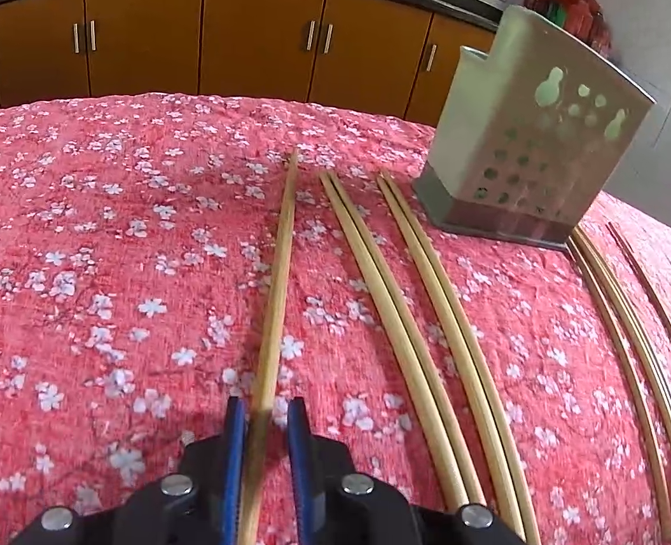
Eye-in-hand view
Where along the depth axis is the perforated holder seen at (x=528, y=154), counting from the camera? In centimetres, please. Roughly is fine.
21 centimetres

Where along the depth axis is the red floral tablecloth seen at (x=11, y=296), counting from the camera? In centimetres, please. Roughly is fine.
13 centimetres

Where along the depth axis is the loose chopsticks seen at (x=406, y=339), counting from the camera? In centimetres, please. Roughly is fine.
16 centimetres

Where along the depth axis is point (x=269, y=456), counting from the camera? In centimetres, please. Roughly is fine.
12 centimetres

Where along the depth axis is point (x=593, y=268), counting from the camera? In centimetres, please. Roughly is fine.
27 centimetres

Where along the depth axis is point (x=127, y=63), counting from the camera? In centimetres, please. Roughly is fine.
103 centimetres

